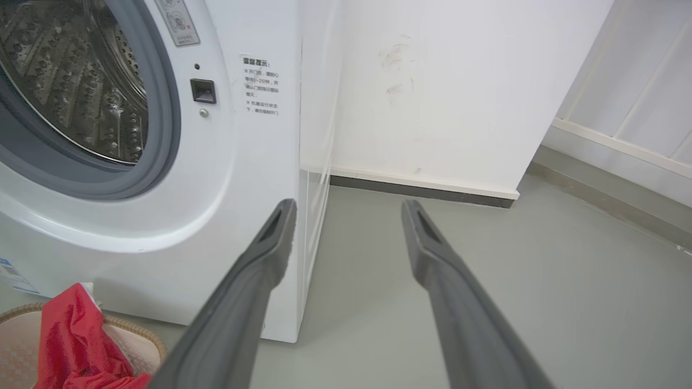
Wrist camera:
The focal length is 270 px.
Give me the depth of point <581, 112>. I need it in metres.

1.202 metres

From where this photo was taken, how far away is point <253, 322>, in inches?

2.8 inches

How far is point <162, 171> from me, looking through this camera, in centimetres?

32.1 centimetres

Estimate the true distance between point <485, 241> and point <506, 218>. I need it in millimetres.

184 millimetres

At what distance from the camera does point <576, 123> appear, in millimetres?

1232 millimetres

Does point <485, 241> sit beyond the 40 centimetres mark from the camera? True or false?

True

